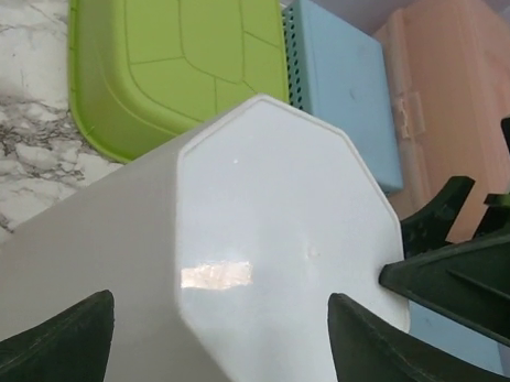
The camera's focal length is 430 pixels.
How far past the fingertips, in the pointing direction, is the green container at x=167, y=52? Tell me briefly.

I'd say 36.8 centimetres.

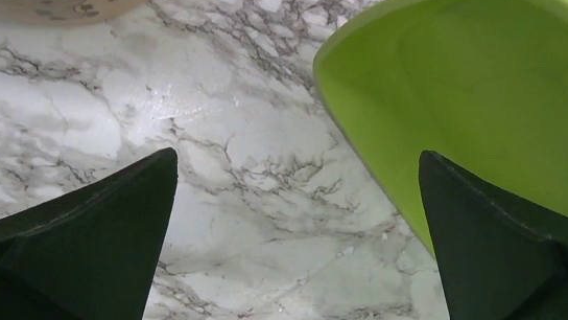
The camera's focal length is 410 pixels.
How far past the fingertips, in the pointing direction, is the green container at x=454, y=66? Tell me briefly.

I'd say 17.2 centimetres.

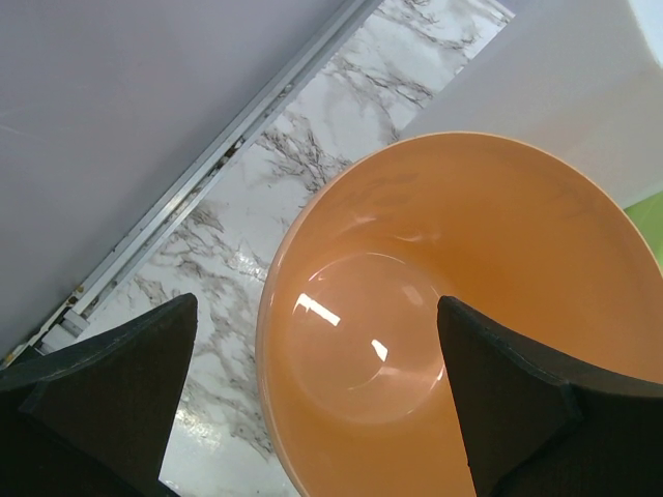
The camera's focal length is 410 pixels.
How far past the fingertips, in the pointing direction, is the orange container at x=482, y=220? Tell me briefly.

I'd say 14.8 centimetres.

